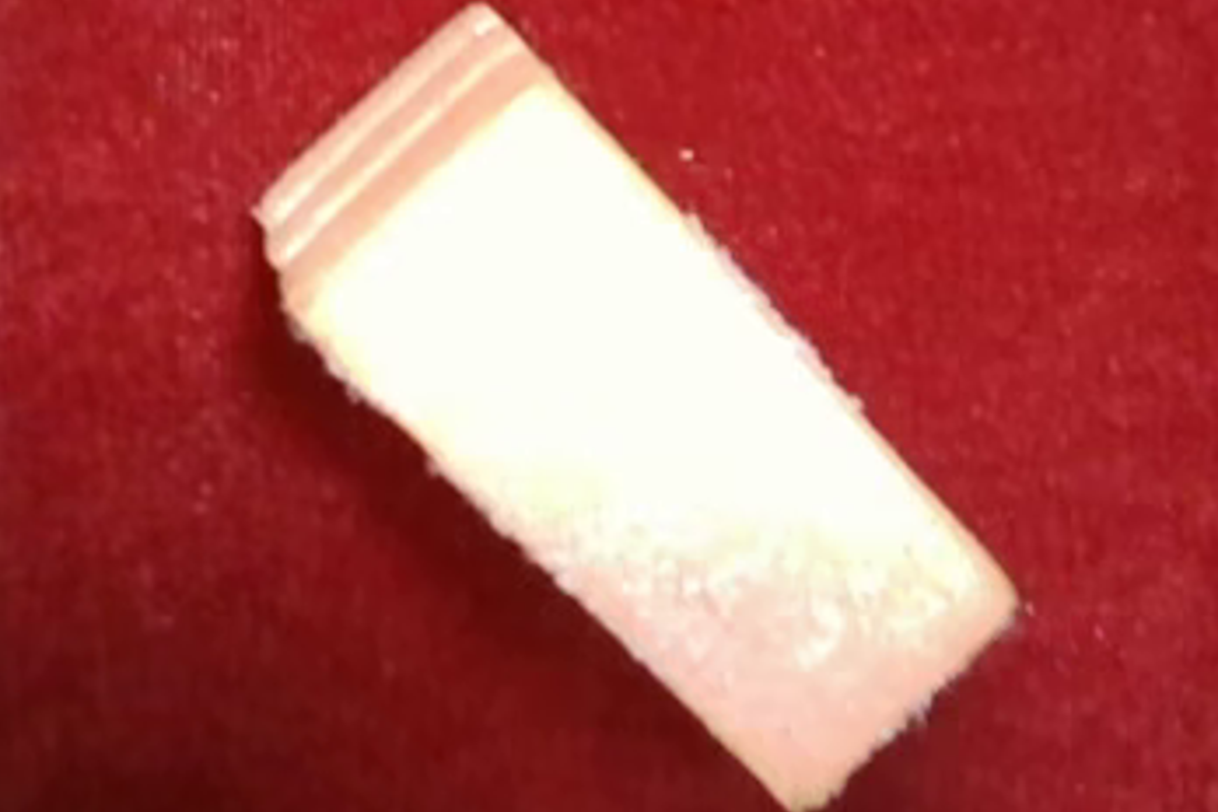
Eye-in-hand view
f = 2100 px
**What is the length of the block at its widest or tallest, whichever is longer?**
2.7 inches.

**Measure the width of the block from the image.**
1.1 inches.

